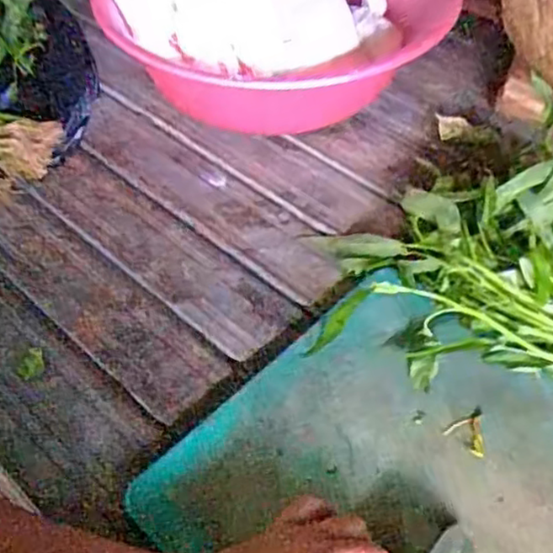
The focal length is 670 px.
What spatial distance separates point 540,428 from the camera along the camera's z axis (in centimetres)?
48.6

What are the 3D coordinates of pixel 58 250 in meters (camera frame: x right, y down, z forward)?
(-0.197, -0.023, 0.595)

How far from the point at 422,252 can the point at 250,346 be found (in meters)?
0.160

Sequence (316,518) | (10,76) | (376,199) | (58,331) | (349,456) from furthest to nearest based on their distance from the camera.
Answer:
(10,76) > (376,199) > (58,331) > (349,456) > (316,518)

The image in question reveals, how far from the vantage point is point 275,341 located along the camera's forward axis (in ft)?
1.767

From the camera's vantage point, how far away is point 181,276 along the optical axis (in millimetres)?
583

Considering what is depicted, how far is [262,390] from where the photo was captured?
1.608 ft

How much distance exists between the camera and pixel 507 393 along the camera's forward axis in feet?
1.642

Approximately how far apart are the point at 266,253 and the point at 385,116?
0.786 ft

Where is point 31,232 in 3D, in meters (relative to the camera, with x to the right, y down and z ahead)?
(-0.226, -0.040, 0.607)

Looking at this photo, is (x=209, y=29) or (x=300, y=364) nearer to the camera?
(x=300, y=364)

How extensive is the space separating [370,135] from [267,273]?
0.224m

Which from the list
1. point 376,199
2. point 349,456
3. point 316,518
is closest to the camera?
point 316,518

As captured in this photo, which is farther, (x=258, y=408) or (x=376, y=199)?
(x=376, y=199)

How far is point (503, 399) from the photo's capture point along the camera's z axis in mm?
497

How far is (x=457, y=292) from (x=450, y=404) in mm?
88

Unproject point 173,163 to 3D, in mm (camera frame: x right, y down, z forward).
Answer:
(-104, -112, 679)

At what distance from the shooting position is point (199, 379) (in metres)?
0.514

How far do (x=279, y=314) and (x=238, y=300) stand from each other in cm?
3.7

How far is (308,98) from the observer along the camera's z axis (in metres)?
0.751

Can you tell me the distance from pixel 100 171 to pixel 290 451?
35.4 cm

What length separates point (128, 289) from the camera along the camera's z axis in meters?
0.575
